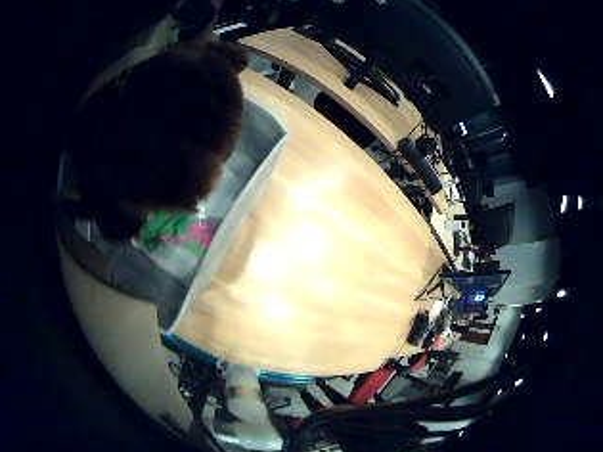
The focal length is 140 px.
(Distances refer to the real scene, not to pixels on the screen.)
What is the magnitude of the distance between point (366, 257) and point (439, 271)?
2.624 feet

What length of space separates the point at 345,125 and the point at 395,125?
1.190ft

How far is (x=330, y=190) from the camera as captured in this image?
37.9cm

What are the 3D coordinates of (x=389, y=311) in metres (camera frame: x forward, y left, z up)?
(0.453, -0.324, -0.340)

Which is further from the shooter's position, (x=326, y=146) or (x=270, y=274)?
(x=326, y=146)

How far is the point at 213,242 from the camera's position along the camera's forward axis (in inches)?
5.80

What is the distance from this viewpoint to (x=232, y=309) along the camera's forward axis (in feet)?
0.964

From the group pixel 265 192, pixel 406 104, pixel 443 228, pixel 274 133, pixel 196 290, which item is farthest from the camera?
pixel 443 228

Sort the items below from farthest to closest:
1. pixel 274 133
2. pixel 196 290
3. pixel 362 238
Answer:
pixel 362 238
pixel 274 133
pixel 196 290

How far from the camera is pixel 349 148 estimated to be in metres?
0.406

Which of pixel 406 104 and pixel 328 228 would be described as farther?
pixel 406 104

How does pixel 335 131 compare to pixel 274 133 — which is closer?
pixel 274 133

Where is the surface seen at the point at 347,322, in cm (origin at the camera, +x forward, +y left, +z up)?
(38.7, -13.2, -30.0)

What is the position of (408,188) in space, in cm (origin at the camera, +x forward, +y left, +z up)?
(104.8, -95.7, 30.9)

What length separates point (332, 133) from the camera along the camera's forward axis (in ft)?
1.271

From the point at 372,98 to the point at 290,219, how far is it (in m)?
0.580

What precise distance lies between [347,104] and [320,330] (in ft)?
2.280

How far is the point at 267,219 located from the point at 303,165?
167mm

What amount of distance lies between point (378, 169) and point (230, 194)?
1.561 ft

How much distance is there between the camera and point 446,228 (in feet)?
2.509

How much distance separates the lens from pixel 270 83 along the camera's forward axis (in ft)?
1.056

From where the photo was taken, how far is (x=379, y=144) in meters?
1.389

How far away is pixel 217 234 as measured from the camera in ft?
0.484
